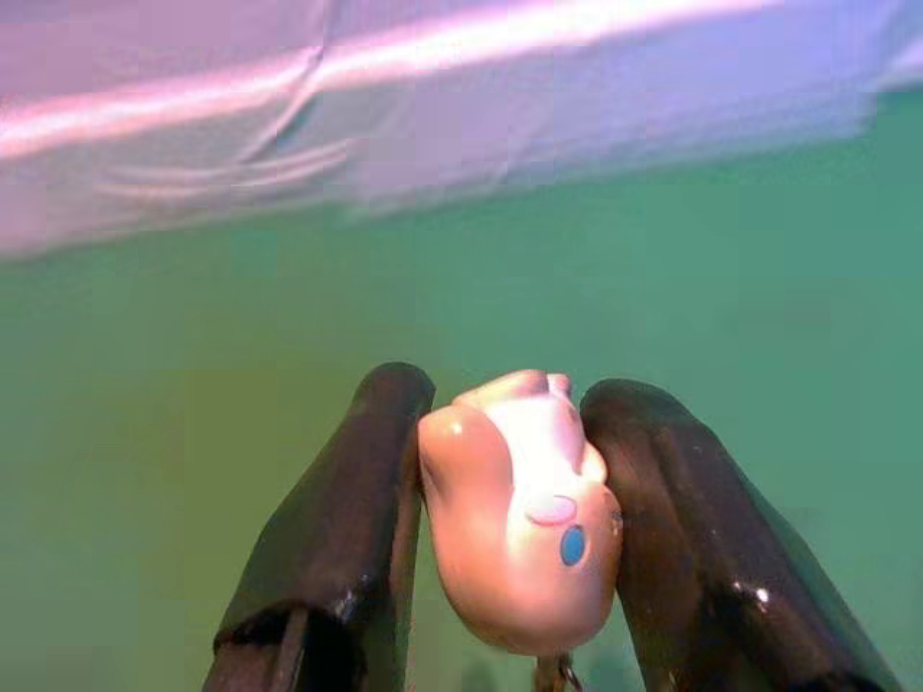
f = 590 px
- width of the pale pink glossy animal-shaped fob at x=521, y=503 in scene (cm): 2.4
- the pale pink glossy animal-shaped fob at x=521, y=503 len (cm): 3.6
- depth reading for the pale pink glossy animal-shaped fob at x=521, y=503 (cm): 7.3
